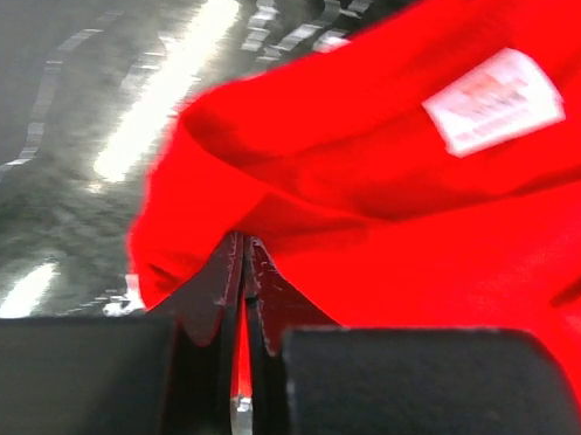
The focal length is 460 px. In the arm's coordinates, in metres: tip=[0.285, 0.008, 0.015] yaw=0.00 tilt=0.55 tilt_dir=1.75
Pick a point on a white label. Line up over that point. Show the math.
White label: at (506, 99)
Where the gripper would land: (245, 245)
Offset right in the picture ~ 0.068 m
Offset up in the picture ~ 0.053 m
Picture right, in the arm's axes = (cos(yaw), sin(yaw)) = (cos(0.00), sin(0.00)) = (1.000, 0.000)
Picture up, in the arm's axes = (-sin(yaw), cos(yaw)) = (0.000, 1.000)
Move = offset right * picture right + offset up * picture up = 0.068 * (1.000, 0.000) + 0.053 * (0.000, 1.000) = (0.068, 0.053) m
New position = tip + move = (0.285, 0.008) + (0.068, 0.053) = (0.353, 0.061) m
Length of the move = sqrt(0.068**2 + 0.053**2) = 0.086 m
Lined up before the move (within 0.02 m)? 0.086 >= 0.02, so no
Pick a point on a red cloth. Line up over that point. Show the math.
Red cloth: at (319, 158)
Where the gripper would land: (245, 245)
Offset right in the picture ~ 0.023 m
Offset up in the picture ~ 0.032 m
Picture right, in the arm's axes = (cos(yaw), sin(yaw)) = (cos(0.00), sin(0.00)) = (1.000, 0.000)
Picture up, in the arm's axes = (-sin(yaw), cos(yaw)) = (0.000, 1.000)
Move = offset right * picture right + offset up * picture up = 0.023 * (1.000, 0.000) + 0.032 * (0.000, 1.000) = (0.023, 0.032) m
New position = tip + move = (0.285, 0.008) + (0.023, 0.032) = (0.308, 0.040) m
Length of the move = sqrt(0.023**2 + 0.032**2) = 0.039 m
Lined up before the move (within 0.02 m)? 0.039 >= 0.02, so no
